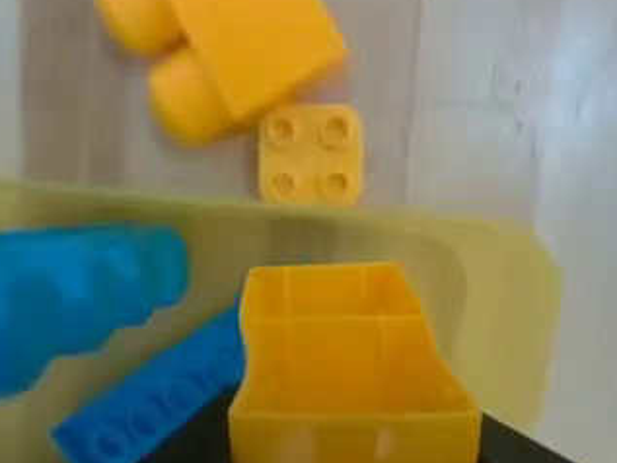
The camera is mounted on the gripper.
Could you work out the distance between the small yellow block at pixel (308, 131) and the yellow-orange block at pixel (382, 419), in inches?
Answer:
roughly 5.2 inches
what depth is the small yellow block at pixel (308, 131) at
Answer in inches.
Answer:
roughly 7.6 inches
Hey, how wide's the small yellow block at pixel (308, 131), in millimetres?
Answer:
roughly 32 millimetres
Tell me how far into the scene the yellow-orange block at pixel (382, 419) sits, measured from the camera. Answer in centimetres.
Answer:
roughly 8.0 centimetres
